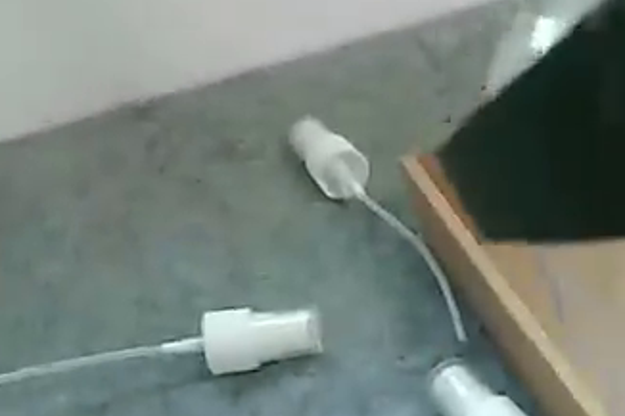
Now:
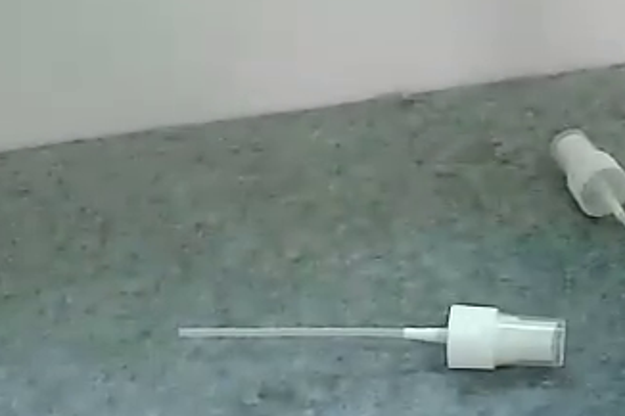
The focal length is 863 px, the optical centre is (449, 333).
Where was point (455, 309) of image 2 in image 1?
[208, 316]
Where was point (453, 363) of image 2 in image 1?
[217, 369]
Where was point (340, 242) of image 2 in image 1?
[89, 267]
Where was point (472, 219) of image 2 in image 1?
[222, 221]
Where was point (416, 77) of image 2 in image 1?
[146, 83]
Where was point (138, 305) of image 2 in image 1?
out of view
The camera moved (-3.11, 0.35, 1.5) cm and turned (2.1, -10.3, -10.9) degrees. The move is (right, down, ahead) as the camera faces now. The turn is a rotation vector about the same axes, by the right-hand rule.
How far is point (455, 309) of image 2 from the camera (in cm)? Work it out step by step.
In image 1: (208, 316)
Lens distortion: small
Without the rotation = (208, 316) rotated by (-2.1, 10.3, 10.9) degrees = (372, 318)
Parallax in x = 372 - 455 = -83 px
Pixels from centre = 372 - 449 = -77 px
Depth = (focal length * move right - pixels from centre * move ahead) / parallax = (863 * (-3.11) - (-77) * 1.5) / (-83) = (-2683.93 - (-115.5)) / (-83) = -2568.43 / (-83) = 30.9 cm
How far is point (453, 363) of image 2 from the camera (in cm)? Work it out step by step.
In image 1: (217, 369)
Lens distortion: small
Without the rotation = (217, 369) rotated by (-2.1, 10.3, 10.9) degrees = (371, 370)
Parallax in x = 371 - 453 = -82 px
Pixels from centre = 371 - 449 = -78 px
Depth = (focal length * move right - pixels from centre * move ahead) / parallax = (863 * (-3.11) - (-78) * 1.5) / (-82) = (-2683.93 - (-117)) / (-82) = -2566.93 / (-82) = 31.3 cm
